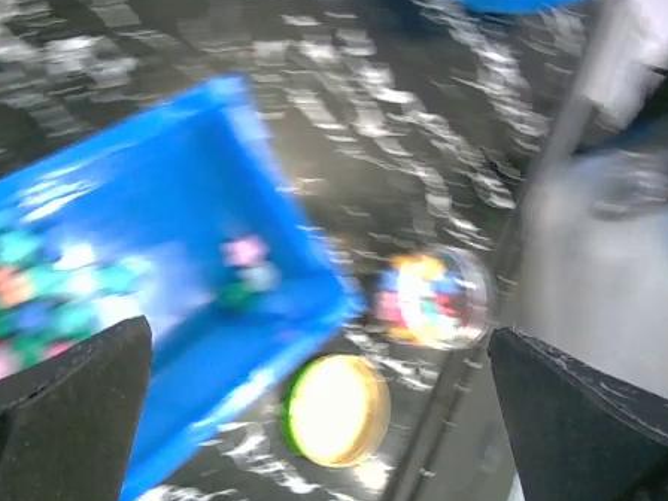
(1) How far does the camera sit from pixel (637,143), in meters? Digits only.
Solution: 0.279
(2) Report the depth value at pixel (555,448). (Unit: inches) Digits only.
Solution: 4.2
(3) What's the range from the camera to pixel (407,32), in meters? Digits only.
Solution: 0.556
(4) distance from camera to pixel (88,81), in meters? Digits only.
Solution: 0.378
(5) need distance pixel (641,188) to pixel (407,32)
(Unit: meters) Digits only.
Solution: 0.335
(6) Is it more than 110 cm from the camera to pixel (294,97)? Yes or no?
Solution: No.
